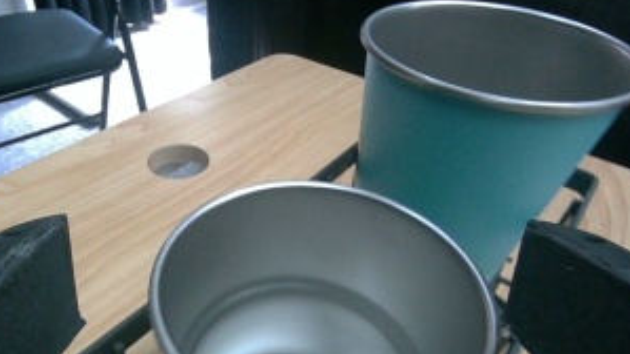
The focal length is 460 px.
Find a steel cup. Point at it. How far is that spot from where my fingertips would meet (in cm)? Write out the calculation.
Where the fingertips would meet: at (287, 251), depth ≈ 11.4 cm
Steel cup: at (323, 325), depth ≈ 16.0 cm
Ahead = object depth - fingertip depth = 16.0 - 11.4 = 4.6 cm
Right of the fingertips ≈ 1.6 cm
Down from the fingertips ≈ 2.9 cm
Straight-line distance = sqrt(ahead^2 + right^2 + down^2) = sqrt(4.6^2 + 1.6^2 + 2.9^2) = 5.7 cm
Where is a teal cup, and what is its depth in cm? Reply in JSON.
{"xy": [477, 144], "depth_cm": 12.6}
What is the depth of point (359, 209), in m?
0.136
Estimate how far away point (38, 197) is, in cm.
33.4
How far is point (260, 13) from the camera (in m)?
1.363
